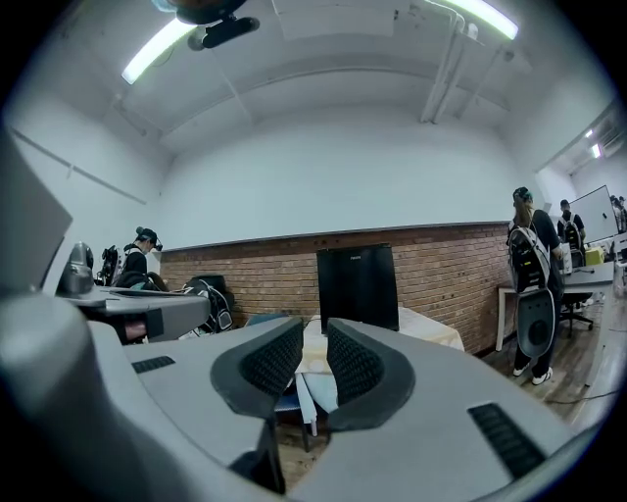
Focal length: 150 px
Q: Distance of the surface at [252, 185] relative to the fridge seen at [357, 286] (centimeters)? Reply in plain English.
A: Straight-line distance, the fridge seen at [357, 286] to the surface at [252, 185]: 136.3 centimeters.
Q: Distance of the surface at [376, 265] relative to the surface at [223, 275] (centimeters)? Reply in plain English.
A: Straight-line distance, the surface at [223, 275] to the surface at [376, 265]: 145.6 centimeters.
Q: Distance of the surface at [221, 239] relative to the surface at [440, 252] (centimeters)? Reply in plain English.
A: Straight-line distance, the surface at [440, 252] to the surface at [221, 239]: 211.3 centimeters.
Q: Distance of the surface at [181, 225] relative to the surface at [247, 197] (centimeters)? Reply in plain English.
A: Straight-line distance, the surface at [247, 197] to the surface at [181, 225]: 101.2 centimeters.
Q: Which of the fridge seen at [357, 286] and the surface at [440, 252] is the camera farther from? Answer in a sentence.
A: Of the pair the fridge seen at [357, 286] and the surface at [440, 252], the one farther out is the surface at [440, 252].
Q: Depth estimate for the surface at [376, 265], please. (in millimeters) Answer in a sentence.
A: The distance from the camera to the surface at [376, 265] is 756 millimeters.
